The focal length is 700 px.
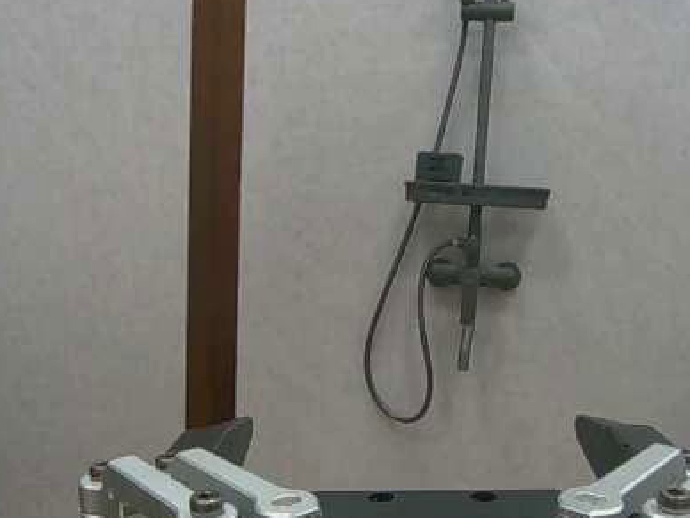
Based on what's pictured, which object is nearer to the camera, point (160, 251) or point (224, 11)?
point (224, 11)

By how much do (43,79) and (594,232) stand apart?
1.297 m

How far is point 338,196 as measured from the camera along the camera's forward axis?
1520 millimetres

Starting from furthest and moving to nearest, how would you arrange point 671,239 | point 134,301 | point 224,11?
point 134,301 → point 671,239 → point 224,11

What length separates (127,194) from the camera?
5.382 ft

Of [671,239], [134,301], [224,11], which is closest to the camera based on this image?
[224,11]

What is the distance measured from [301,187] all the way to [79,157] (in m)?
0.545

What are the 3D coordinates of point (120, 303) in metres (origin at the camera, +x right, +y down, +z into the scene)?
(-0.525, 0.105, 1.661)

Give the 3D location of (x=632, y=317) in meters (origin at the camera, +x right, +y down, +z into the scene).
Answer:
(0.587, 0.120, 1.397)

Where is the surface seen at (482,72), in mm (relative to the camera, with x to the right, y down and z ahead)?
(274, -370, 1379)

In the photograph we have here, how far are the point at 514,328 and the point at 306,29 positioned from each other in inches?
30.58

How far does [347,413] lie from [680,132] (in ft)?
2.976

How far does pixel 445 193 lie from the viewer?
1.339m

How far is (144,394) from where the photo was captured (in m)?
1.661

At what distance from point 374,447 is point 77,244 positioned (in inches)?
33.06

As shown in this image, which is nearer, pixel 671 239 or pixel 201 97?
pixel 201 97

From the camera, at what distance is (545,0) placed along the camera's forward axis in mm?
1396

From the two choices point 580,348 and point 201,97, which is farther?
point 580,348

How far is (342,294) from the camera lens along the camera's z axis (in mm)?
1533

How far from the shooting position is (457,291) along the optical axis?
1.467 m

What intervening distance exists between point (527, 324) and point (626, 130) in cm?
44.1

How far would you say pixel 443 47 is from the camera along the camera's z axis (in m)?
1.447

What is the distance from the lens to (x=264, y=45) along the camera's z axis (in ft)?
5.047
